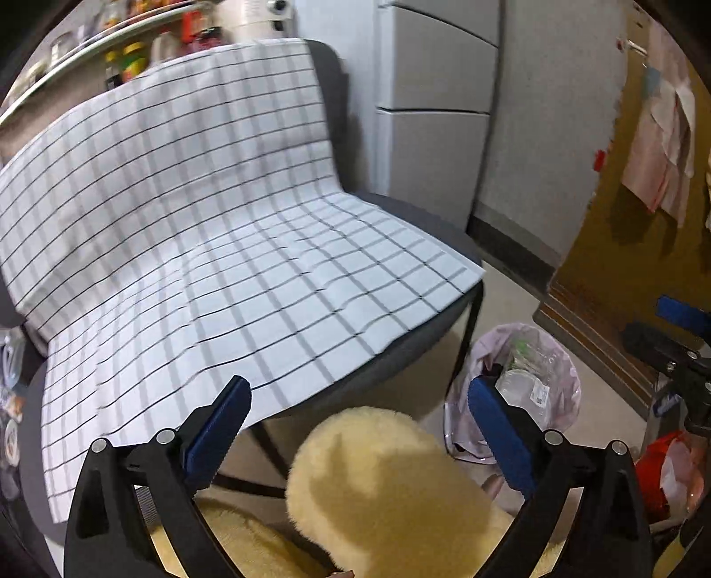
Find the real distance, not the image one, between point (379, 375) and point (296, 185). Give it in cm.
38.4cm

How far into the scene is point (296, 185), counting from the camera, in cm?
47.2cm

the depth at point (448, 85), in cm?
50.9cm

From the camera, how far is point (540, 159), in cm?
70.8cm

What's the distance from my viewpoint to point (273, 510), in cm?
50.5cm

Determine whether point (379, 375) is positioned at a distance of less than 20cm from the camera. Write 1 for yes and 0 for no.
0

